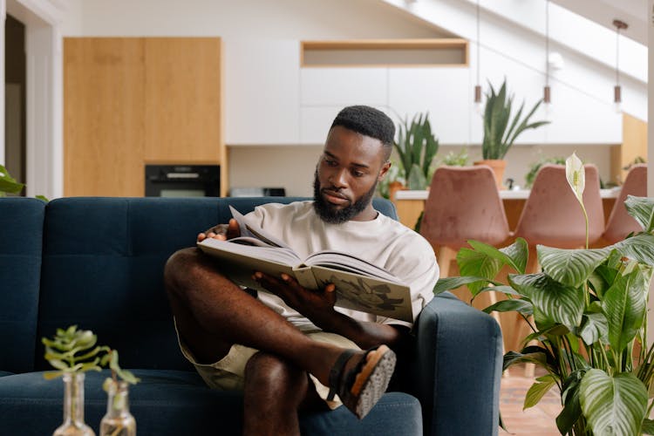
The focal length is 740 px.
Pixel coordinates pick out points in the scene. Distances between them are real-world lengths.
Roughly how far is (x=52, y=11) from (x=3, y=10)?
1032 millimetres

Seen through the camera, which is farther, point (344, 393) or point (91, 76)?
point (91, 76)

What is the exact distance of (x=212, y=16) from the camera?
265 inches

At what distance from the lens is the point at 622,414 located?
60.8 inches

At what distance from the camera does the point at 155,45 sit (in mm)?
6234

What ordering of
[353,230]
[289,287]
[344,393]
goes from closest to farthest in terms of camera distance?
[344,393], [289,287], [353,230]

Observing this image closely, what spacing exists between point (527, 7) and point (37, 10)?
3928 mm

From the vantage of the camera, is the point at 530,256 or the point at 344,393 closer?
the point at 344,393

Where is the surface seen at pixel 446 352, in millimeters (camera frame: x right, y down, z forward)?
(250, 283, 1556)

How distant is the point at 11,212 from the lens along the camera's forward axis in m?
2.09

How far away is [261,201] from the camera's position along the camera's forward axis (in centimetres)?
216

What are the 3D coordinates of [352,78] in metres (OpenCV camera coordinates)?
(0.22, -1.21, 6.44)

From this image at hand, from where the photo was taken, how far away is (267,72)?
643 cm

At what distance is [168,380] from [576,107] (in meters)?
5.46

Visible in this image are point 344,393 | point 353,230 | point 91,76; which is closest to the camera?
point 344,393

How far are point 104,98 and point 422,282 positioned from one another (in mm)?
5104

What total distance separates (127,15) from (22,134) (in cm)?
144

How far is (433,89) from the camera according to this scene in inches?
252

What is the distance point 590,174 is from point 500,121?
83 cm

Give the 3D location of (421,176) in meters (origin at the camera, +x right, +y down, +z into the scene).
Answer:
(0.57, -0.25, 4.46)

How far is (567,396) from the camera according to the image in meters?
1.69

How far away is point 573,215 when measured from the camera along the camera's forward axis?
3686mm
